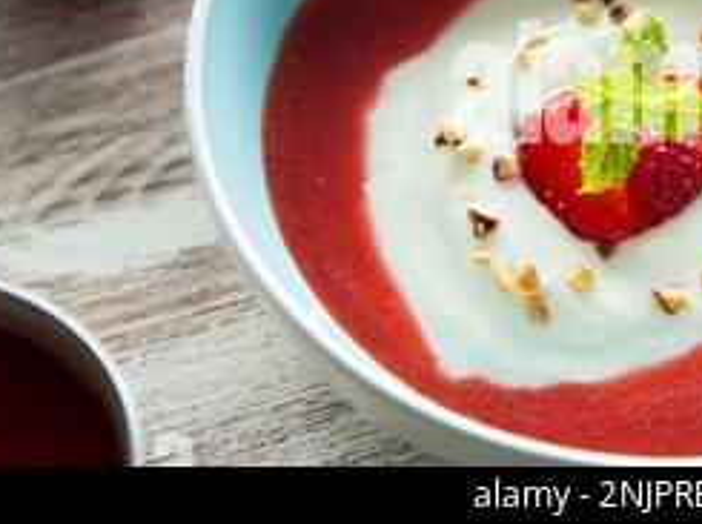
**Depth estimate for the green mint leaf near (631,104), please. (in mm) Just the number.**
440

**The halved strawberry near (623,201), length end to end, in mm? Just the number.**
30

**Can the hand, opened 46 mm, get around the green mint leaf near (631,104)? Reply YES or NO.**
YES

